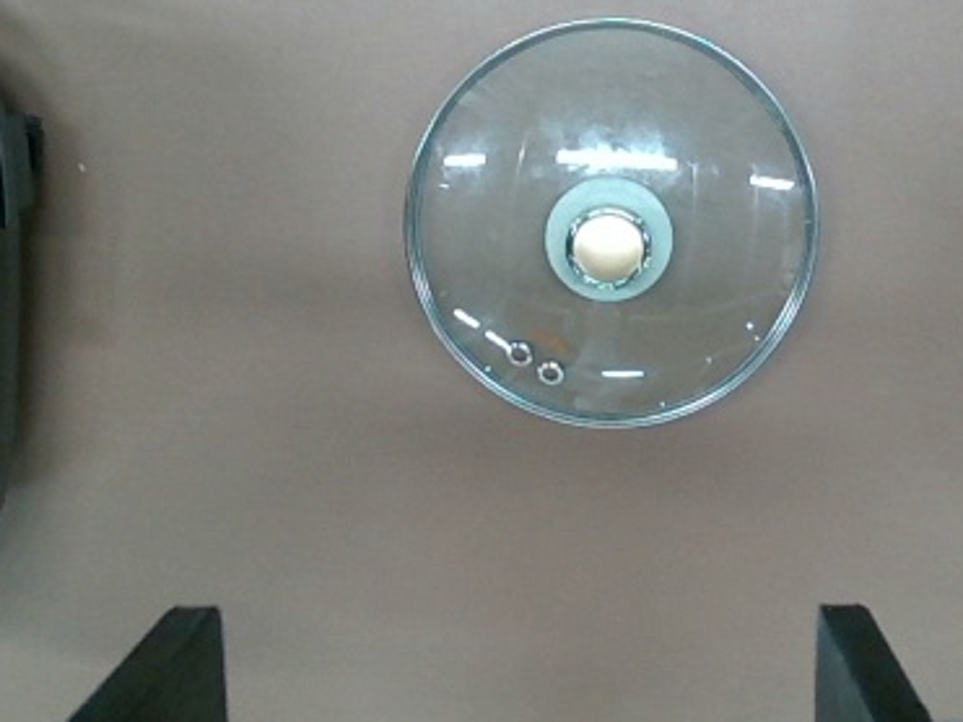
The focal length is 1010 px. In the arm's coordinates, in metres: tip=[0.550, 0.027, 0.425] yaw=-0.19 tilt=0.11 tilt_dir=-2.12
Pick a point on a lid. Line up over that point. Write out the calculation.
Lid: pixel (611, 203)
Where the gripper would land: (596, 228)
Error right in the image ≈ 0.008 m
Error up in the image ≈ 0.010 m
Image right, in the arm's axes = (cos(yaw), sin(yaw)) = (cos(-0.19), sin(-0.19)) = (0.982, -0.189)
Image up, in the arm's axes = (-sin(yaw), cos(yaw)) = (0.189, 0.982)
Move = error right × image right + error up × image up = 0.008 × (0.982, -0.189) + 0.010 × (0.189, 0.982) = (0.010, 0.008) m
Goal = tip + move = (0.550, 0.027) + (0.010, 0.008) = (0.560, 0.035) m
Distance to move = √(0.010² + 0.008²) = 0.013 m
Already lined up (within 0.02 m)? 0.013 < 0.02, so yes
